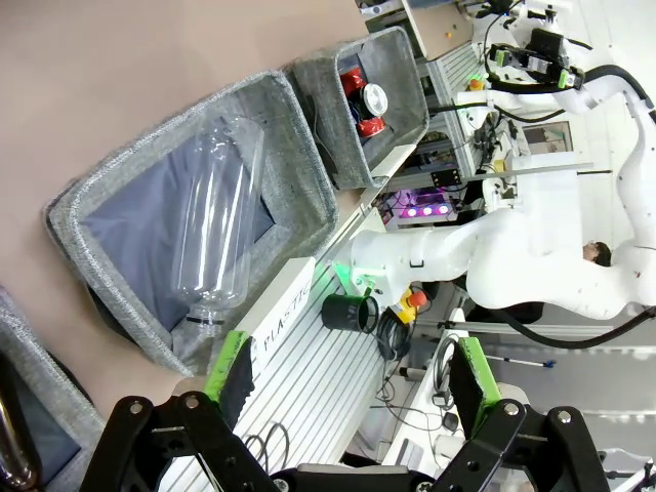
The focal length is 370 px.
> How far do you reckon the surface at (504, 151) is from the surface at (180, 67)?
Roughly 204 cm
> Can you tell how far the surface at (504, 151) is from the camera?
Roughly 198 cm
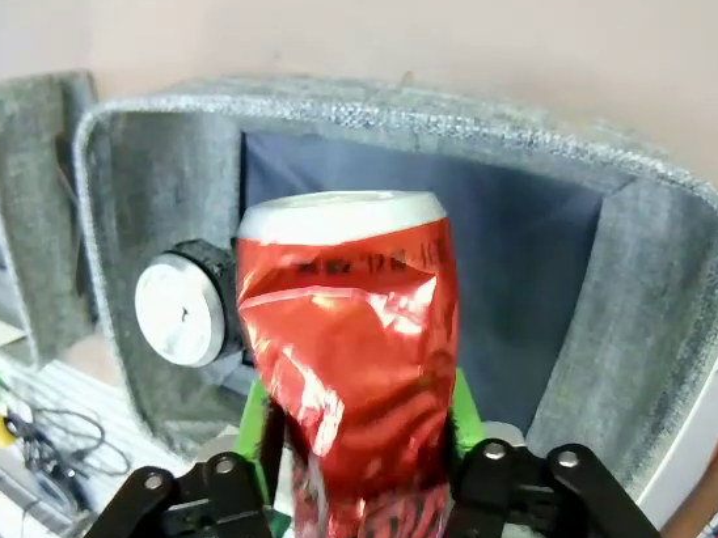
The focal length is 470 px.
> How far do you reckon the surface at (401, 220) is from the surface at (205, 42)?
Roughly 23 cm
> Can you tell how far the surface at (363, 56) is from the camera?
Roughly 24 cm
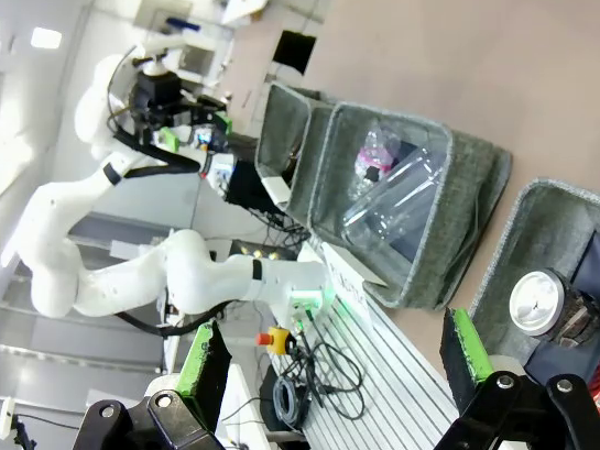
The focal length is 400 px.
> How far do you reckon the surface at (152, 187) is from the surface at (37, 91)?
Roughly 201 cm
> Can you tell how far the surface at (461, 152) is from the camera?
Roughly 39 cm
